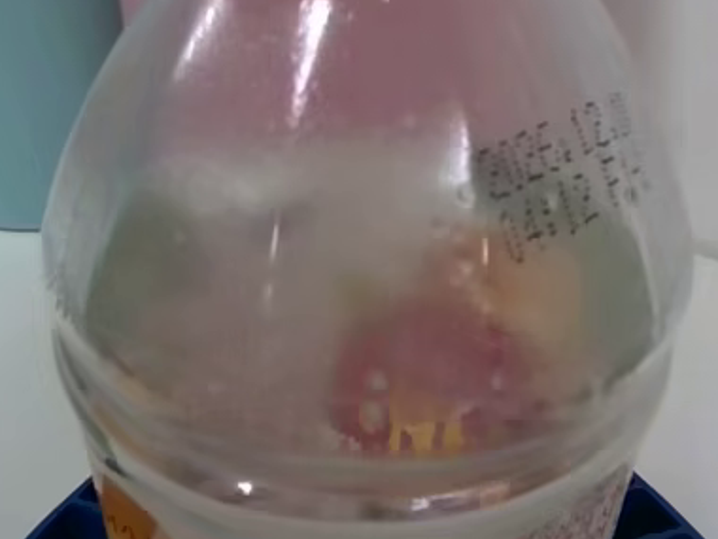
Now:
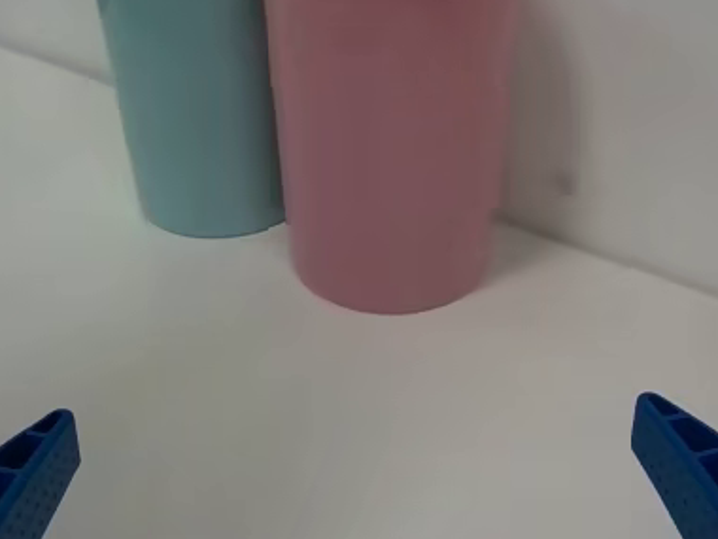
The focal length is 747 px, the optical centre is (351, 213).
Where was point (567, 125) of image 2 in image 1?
[630, 41]
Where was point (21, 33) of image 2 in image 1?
out of view
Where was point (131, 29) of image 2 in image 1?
out of view
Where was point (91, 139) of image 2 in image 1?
out of view
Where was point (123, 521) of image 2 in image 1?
out of view
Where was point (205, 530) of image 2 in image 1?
out of view
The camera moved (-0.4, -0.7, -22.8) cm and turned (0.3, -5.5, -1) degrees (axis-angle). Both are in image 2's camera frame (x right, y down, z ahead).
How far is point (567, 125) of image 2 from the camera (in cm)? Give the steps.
In image 1: (630, 41)
Lens distortion: small
Without the rotation = (630, 41) rotated by (-0.3, 5.5, 1) degrees = (718, 44)
Parallax in x = 718 - 567 = 151 px
Pixels from centre = 718 - 351 = 367 px
Depth = (focal length * move right - pixels from centre * move ahead) / parallax = (747 * (-0.4) - 367 * (-22.8)) / 151 = (-298.8 - (-8367.6)) / 151 = 8068.8 / 151 = 53.4 cm
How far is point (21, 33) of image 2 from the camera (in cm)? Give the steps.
In image 1: out of view, so can't triangulate
Depth by eye: about 95.0 cm
